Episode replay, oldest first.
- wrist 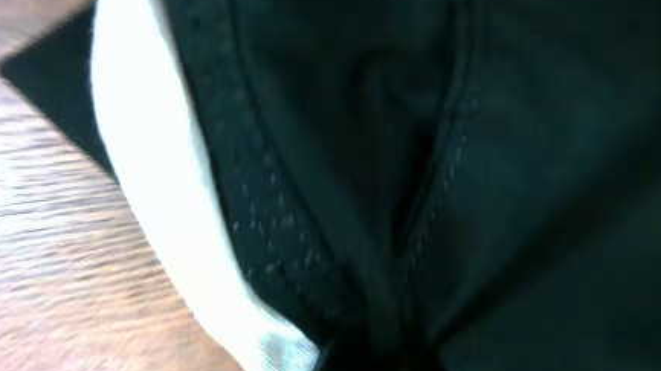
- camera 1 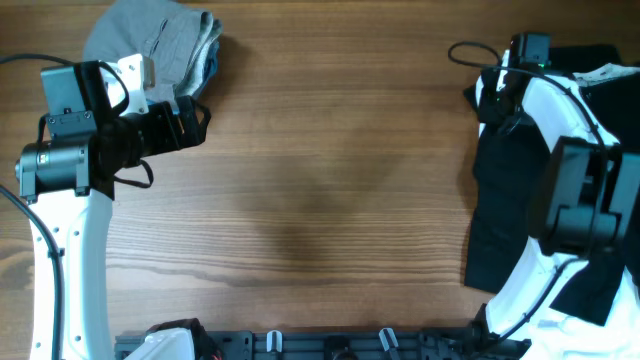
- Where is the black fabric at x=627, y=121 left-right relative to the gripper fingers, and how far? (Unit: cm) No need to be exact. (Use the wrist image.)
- Looks like 7 centimetres right.
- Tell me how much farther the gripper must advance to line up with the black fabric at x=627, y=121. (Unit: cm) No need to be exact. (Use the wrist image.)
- Around 6 centimetres to go.
